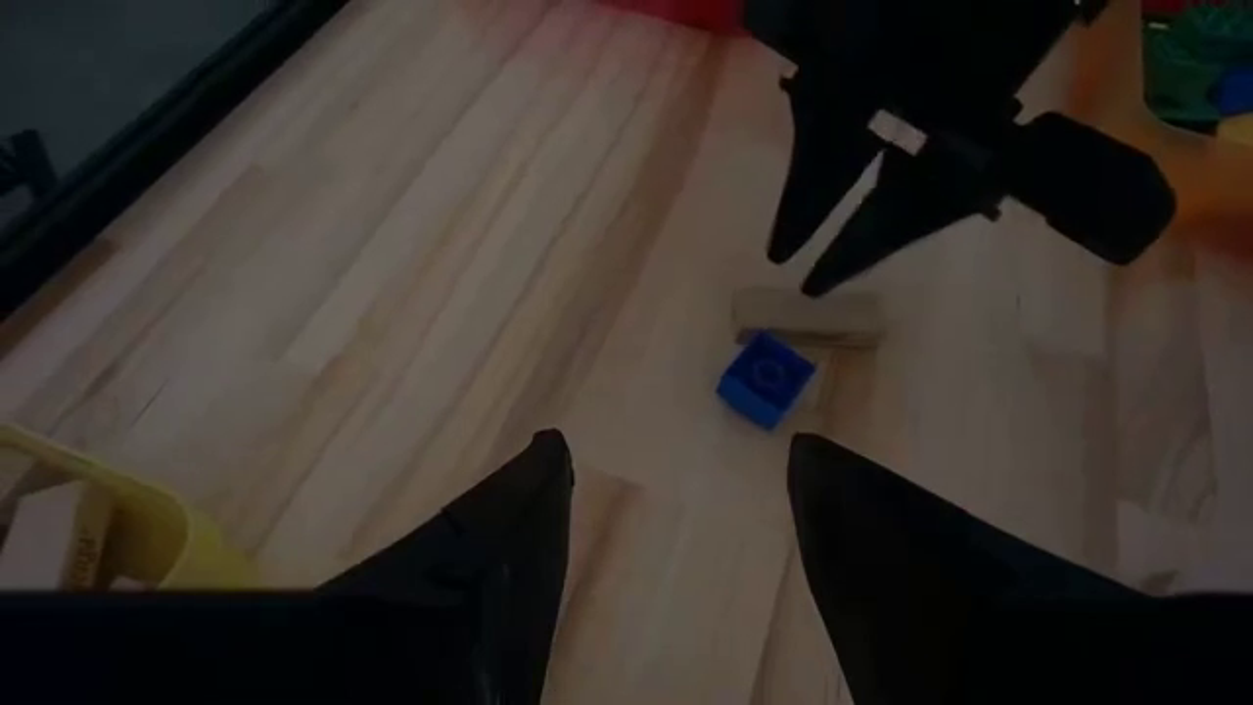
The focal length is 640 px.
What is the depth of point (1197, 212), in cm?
36.4
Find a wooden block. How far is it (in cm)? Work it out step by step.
Pixel: (833, 322)
Opposite edges: (732, 315), (882, 321)
Size in the image = √((882 - 732)² + (321 - 315)²) = 150 px
Physical size ≈ 8.0 cm
Distance from the camera = focal length · physical size / size in the image = 640 · 8.0 / 150 = 34.1 cm
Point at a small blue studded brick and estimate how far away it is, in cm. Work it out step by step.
Pixel: (768, 375)
Opposite edges: (740, 414), (789, 347)
Size in the image = √((789 - 740)² + (414 - 347)²) = 83 px
Physical size ≈ 3.9 cm
Distance from the camera = focal length · physical size / size in the image = 640 · 3.9 / 83 = 30.1 cm
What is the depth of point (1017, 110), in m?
0.241
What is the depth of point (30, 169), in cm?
144.0
